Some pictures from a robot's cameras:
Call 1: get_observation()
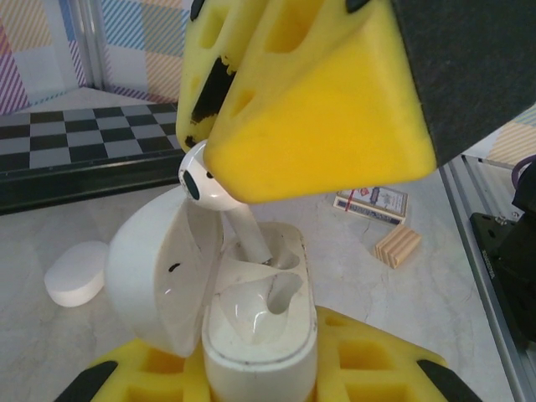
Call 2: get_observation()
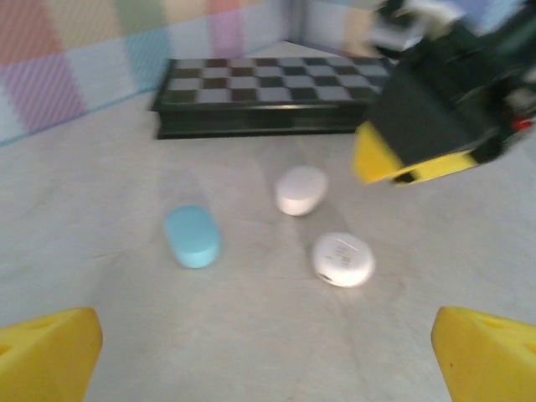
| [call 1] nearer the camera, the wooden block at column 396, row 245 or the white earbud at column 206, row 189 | The white earbud. |
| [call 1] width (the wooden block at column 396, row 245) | 30 millimeters. |
